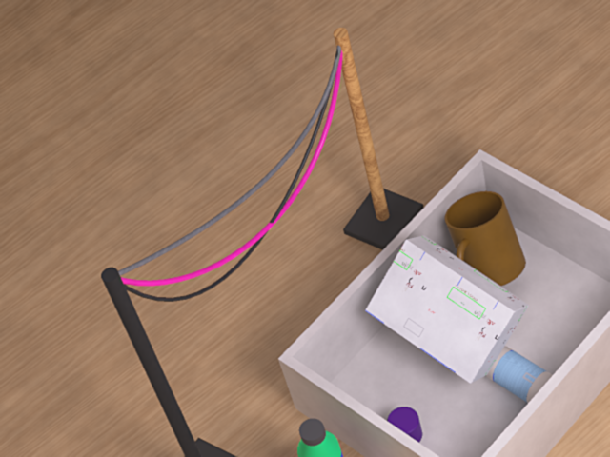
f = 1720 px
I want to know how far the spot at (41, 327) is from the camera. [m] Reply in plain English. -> Roughly 2.37 m.
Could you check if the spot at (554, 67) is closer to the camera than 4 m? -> Yes.
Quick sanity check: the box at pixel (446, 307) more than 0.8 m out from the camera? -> Yes.
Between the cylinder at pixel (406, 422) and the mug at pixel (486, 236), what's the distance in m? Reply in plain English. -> They're about 0.26 m apart.
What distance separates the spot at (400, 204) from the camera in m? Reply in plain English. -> Close to 2.37 m.
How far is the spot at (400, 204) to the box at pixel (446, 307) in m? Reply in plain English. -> About 0.30 m.
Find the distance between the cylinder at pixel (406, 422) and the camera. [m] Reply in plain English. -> It's about 2.13 m away.
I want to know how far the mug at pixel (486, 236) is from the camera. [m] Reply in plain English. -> I'd estimate 2.20 m.
